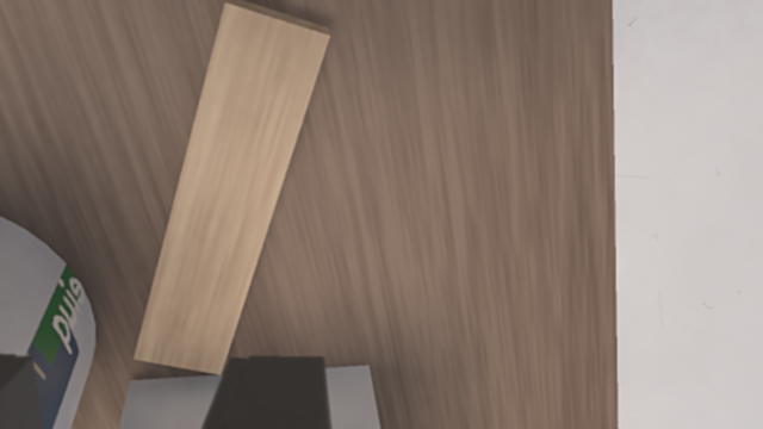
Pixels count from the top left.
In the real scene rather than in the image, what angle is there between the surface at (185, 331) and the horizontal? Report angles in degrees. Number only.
0
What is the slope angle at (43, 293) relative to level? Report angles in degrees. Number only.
90
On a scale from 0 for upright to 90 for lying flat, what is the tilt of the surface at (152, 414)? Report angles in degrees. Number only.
0
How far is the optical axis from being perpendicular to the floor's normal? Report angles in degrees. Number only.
61
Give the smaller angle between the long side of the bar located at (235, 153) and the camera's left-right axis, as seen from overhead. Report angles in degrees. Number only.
70
